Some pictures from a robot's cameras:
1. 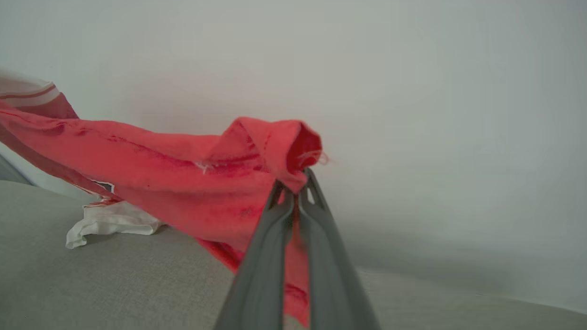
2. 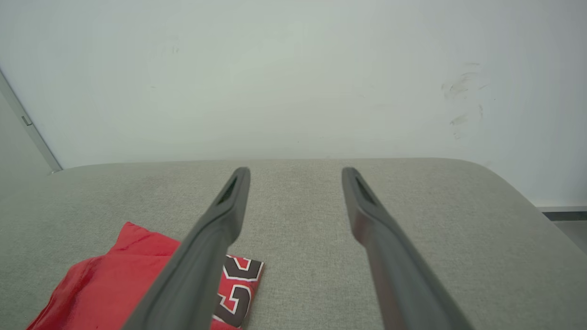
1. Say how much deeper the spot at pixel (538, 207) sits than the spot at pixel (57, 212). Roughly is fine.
300 mm behind.
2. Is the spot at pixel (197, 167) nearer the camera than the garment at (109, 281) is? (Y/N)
N.
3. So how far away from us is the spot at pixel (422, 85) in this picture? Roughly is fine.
Its depth is about 583 mm.
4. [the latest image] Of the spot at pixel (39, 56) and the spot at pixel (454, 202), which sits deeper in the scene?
The spot at pixel (39, 56), it's more distant.
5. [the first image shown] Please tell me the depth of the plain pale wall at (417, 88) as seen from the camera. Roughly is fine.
It's 246 mm away.
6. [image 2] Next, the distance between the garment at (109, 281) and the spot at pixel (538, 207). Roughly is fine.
About 1100 mm.
